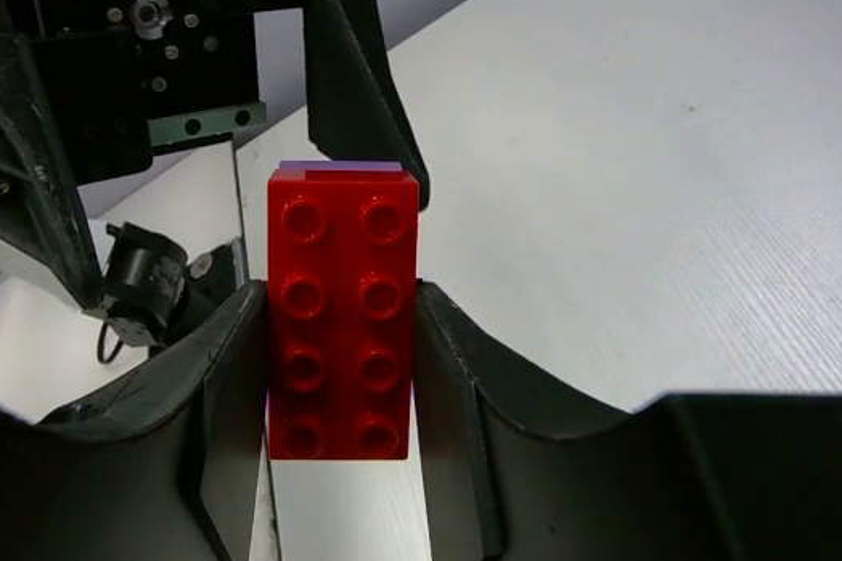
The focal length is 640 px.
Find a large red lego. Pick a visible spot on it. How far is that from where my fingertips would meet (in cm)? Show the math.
Where the fingertips would meet: at (340, 293), depth ~ 14.9 cm
Large red lego: at (339, 224), depth ~ 13.0 cm
Forward = object depth - fingertip depth = 13.0 - 14.9 = -1.9 cm
Right of the fingertips ~ 0.0 cm
Down from the fingertips ~ -1.7 cm
Total distance = sqrt(forward**2 + right**2 + down**2) = sqrt((-1.9)**2 + 0.0**2 + (-1.7)**2) = 2.5 cm
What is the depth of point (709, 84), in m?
0.476
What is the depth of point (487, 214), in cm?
52.1
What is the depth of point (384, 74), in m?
0.202
